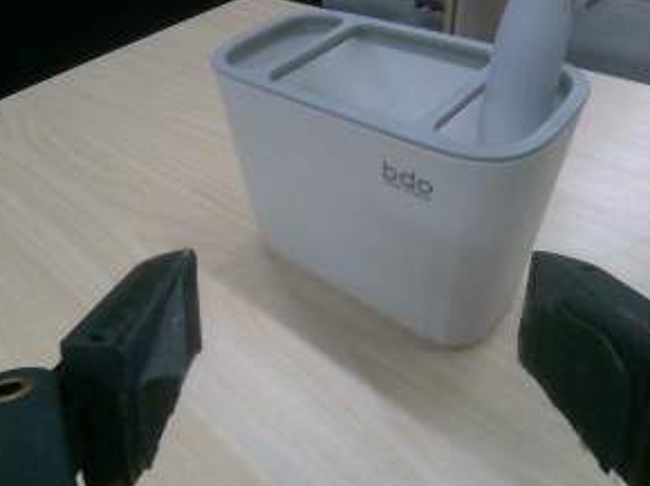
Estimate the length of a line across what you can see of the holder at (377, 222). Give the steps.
Real size ≈ 12.4 cm
Edge pixels: (327, 279), (416, 30)
Apparent size = √((416 − 327)² + (279 − 30)²) = 264 px
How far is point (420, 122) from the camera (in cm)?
16.4
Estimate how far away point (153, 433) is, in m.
0.074
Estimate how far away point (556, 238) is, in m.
0.272
